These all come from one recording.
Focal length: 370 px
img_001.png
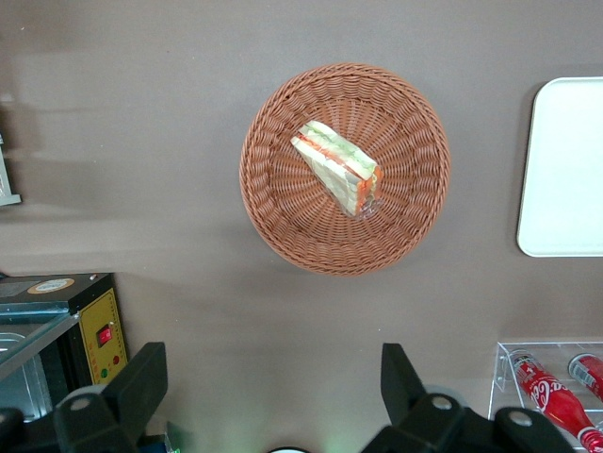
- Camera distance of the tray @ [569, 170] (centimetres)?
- 55.1 centimeters
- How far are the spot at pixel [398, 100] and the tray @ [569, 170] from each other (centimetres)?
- 29.1 centimeters
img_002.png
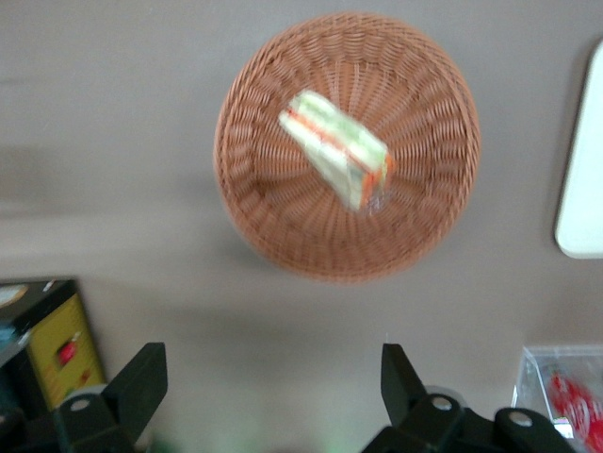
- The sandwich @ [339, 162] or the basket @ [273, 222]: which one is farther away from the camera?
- the basket
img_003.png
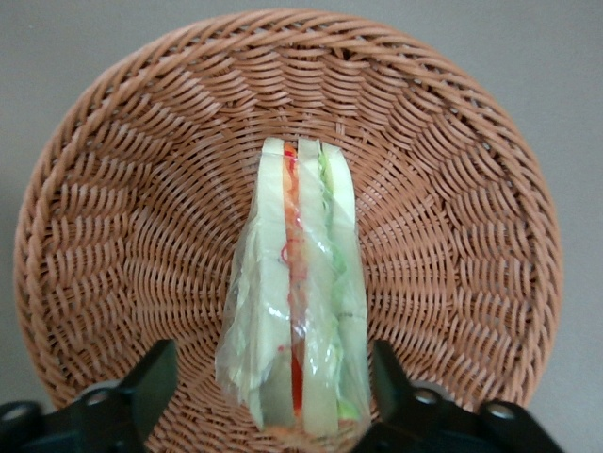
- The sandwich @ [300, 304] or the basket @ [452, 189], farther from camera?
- the basket
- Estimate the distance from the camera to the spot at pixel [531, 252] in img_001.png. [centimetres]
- 57.9 centimeters
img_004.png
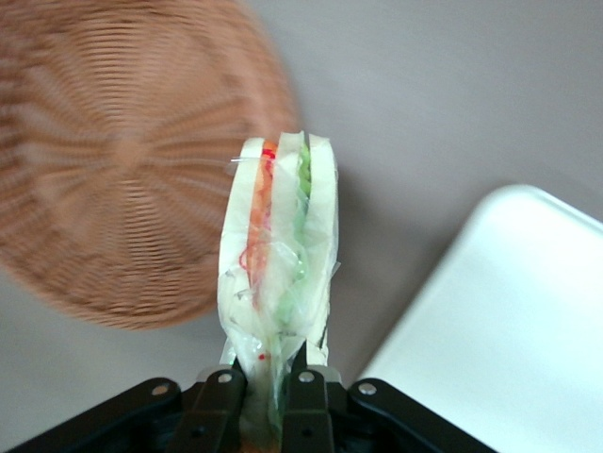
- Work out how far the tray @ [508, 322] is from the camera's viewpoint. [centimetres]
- 31.8 centimeters
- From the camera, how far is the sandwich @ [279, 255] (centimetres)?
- 13.2 centimeters
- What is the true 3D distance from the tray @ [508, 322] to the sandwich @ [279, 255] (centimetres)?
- 27.4 centimeters
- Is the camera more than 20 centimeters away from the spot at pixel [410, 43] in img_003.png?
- no
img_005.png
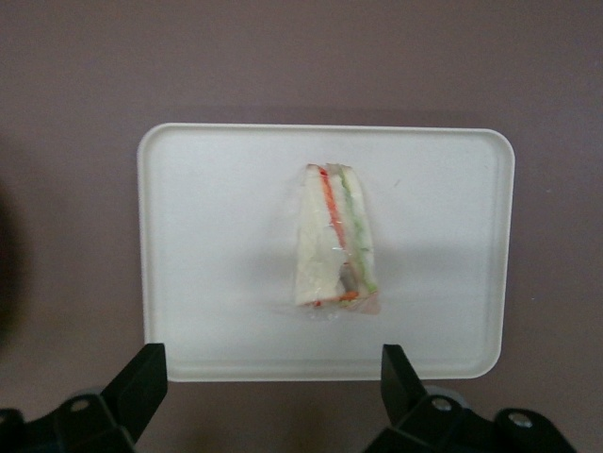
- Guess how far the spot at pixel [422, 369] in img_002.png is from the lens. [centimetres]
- 55.7 centimeters
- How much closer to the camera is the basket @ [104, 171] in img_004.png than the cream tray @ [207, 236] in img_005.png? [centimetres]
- 5.4 centimeters
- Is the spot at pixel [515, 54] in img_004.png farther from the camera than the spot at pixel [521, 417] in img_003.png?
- yes
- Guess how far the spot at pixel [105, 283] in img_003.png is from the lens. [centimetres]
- 23.3 centimeters
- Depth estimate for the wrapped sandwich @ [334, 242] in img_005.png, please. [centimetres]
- 36.2 centimeters
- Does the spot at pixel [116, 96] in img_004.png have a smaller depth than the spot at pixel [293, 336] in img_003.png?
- no
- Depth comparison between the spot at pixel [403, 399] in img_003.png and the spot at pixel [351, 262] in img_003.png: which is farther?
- the spot at pixel [351, 262] in img_003.png
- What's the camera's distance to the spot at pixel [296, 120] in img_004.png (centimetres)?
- 30.0 centimeters
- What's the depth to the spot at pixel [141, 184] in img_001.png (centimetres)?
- 57.8 centimeters
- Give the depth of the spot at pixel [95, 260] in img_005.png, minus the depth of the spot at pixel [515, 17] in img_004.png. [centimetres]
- 11.4 centimeters
